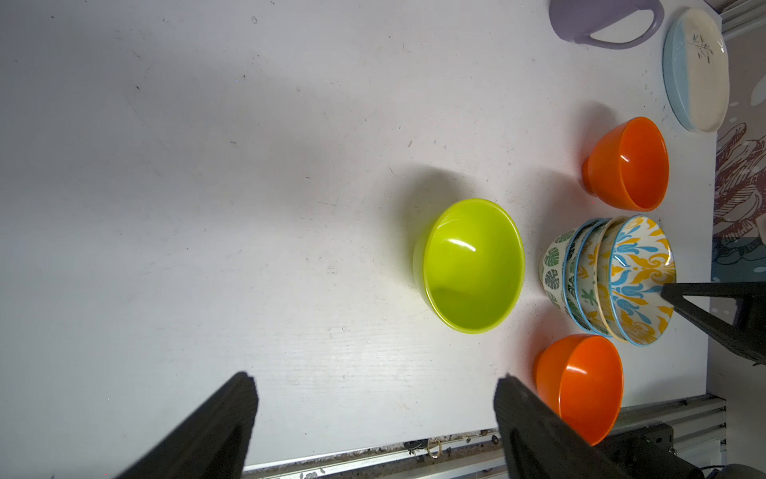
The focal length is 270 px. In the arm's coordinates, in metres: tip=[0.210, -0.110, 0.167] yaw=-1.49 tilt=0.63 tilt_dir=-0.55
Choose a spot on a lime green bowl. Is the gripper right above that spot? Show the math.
Lime green bowl: pixel (473, 266)
Going straight down, the gripper lands at: (309, 299)
Gap right in the picture ≈ 0.163 m
Gap up in the picture ≈ 0.023 m
Picture right, in the arm's axes = (cos(yaw), sin(yaw)) = (cos(-1.49), sin(-1.49)) = (0.081, -0.997)
Picture up, in the arm's axes = (-sin(yaw), cos(yaw)) = (0.997, 0.081)
Move = gap right * picture right + gap up * picture up = 0.163 * (0.081, -0.997) + 0.023 * (0.997, 0.081) = (0.036, -0.161) m
Goal = tip + move = (0.210, -0.110) + (0.036, -0.161) = (0.246, -0.271) m
Distance to move = sqrt(0.036^2 + (-0.161)^2) = 0.165 m
Lined up (within 0.02 m)? 0.165 >= 0.02, so no
